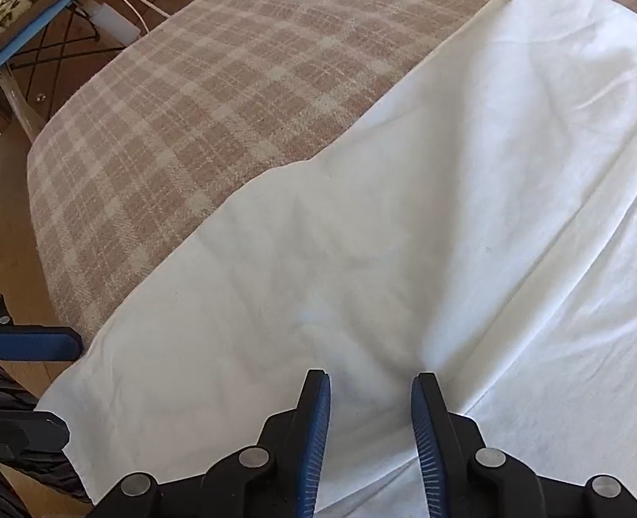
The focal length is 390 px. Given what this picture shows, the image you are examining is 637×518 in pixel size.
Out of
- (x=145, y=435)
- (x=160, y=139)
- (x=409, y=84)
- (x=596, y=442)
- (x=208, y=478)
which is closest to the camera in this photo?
(x=208, y=478)

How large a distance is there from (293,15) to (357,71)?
0.10 m

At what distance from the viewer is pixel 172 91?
9.46 inches

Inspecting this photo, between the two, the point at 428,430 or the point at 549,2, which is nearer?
the point at 428,430

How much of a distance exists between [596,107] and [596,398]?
129mm

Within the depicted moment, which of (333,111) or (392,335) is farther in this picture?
(333,111)

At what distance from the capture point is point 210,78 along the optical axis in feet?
0.77

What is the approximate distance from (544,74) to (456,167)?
74 mm

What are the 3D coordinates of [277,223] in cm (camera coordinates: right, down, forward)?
(-1.6, -1.4, 15.3)

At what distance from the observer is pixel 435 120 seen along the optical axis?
157mm

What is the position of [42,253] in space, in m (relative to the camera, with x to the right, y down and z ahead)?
(-0.187, -0.007, 0.215)

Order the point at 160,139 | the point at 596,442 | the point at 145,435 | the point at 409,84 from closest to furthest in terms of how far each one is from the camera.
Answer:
the point at 596,442
the point at 145,435
the point at 409,84
the point at 160,139

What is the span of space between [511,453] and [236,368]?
0.329 feet

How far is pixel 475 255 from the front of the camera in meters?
0.13

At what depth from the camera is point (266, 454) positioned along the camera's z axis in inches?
3.07

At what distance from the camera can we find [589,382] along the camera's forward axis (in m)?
0.10

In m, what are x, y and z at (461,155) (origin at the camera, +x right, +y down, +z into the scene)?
(0.054, -0.040, 0.140)

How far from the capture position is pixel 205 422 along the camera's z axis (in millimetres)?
132

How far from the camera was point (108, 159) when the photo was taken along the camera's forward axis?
0.752ft

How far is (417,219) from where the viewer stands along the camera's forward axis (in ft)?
0.47

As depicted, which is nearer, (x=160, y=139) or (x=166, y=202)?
(x=166, y=202)

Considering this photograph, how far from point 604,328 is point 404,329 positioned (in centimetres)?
7.3

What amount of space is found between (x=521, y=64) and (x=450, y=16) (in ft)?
0.30
